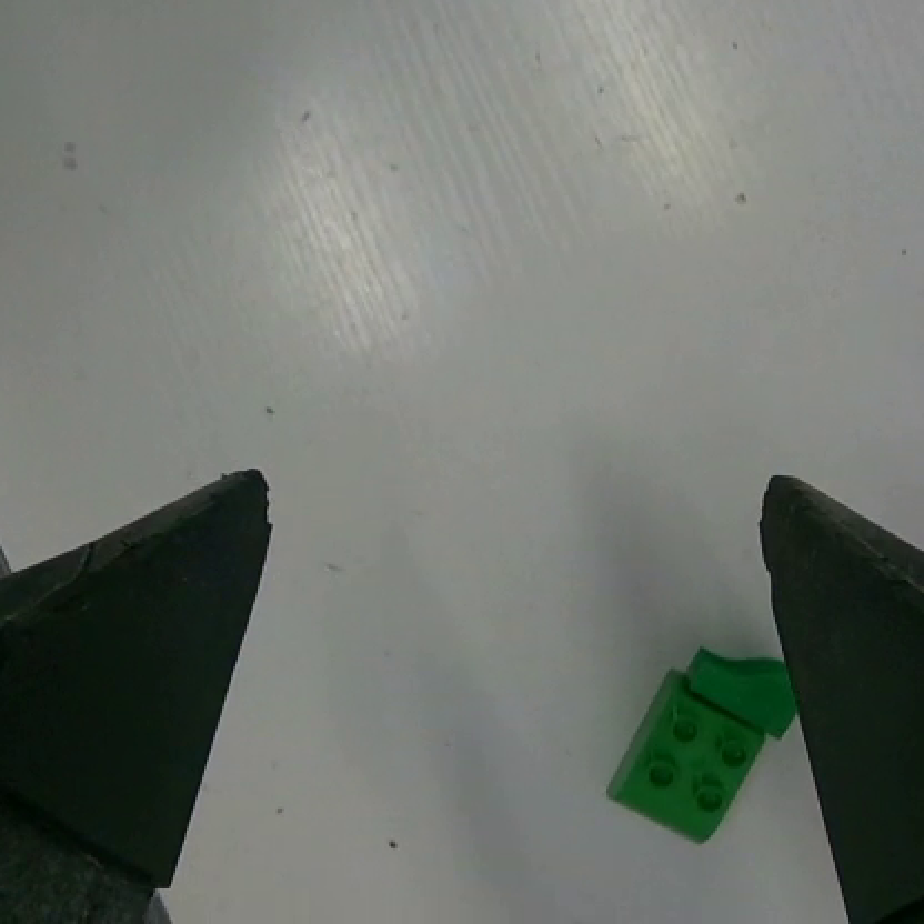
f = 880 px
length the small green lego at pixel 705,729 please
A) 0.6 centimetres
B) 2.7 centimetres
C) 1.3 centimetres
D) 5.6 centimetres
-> D
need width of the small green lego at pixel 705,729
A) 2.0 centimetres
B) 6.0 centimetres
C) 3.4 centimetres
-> C
